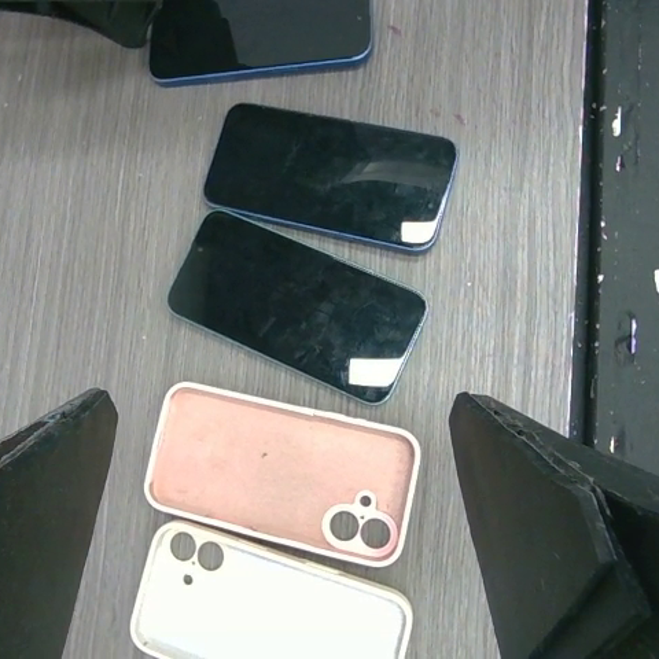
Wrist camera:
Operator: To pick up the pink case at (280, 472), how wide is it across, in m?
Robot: ~0.077 meters.
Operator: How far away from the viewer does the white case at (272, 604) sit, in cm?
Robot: ~33.0 centimeters.
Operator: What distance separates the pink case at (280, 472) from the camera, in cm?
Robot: ~34.0 centimeters.
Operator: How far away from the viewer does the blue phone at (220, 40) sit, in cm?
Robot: ~38.5 centimeters.
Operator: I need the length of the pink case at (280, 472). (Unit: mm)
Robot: ~154 millimeters.
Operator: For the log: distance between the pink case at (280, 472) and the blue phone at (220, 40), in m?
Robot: ~0.277 meters.
